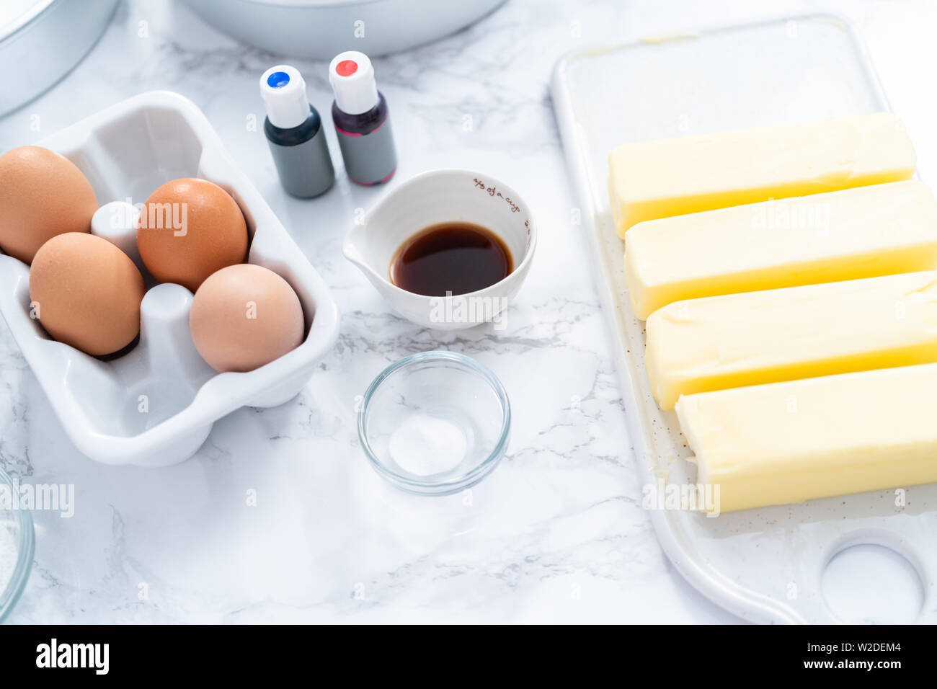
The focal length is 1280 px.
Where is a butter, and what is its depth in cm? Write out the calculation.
Location: (755, 166)
Opposite edges: (608, 189), (909, 143)
Span in pixels = sqrt((909 - 608)**2 + (189 - 143)**2) = 304 px
Actual span ~ 12.4 cm
Depth = focal length * actual span / span in pixels = 1280 * 12.4 / 304 = 52.2 cm
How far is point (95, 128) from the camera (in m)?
0.513
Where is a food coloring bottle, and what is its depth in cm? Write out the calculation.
Location: (362, 120)
Opposite edges: (347, 50), (375, 184)
Span in pixels = sqrt((375 - 347)**2 + (184 - 50)**2) = 137 px
Actual span ~ 5.7 cm
Depth = focal length * actual span / span in pixels = 1280 * 5.7 / 137 = 53.3 cm
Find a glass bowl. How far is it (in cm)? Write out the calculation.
Location: (434, 423)
Opposite edges: (360, 438), (509, 406)
Span in pixels = sqrt((509 - 360)**2 + (438 - 406)**2) = 152 px
Actual span ~ 6.1 cm
Depth = focal length * actual span / span in pixels = 1280 * 6.1 / 152 = 51.4 cm
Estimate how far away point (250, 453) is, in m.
0.513
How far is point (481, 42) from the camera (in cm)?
60.9
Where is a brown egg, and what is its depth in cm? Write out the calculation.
Location: (86, 292)
Opposite edges: (47, 241), (125, 346)
Span in pixels = sqrt((125 - 47)**2 + (346 - 241)**2) = 131 px
Actual span ~ 4.8 cm
Depth = focal length * actual span / span in pixels = 1280 * 4.8 / 131 = 46.9 cm
